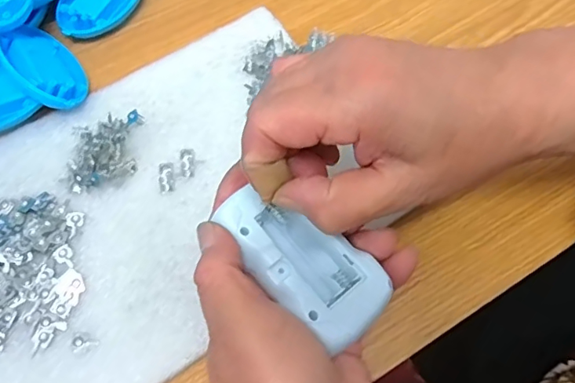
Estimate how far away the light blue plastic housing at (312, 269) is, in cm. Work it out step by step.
Opposite edges: (234, 193), (371, 325)
Actual size ≈ 8.9 cm
Size in the image = √((371 − 234)² + (325 − 193)²) = 190 px
Focal length ≈ 510 px
Distance from the camera = focal length × actual size ÷ size in the image = 510 × 8.9 ÷ 190 = 23.9 cm
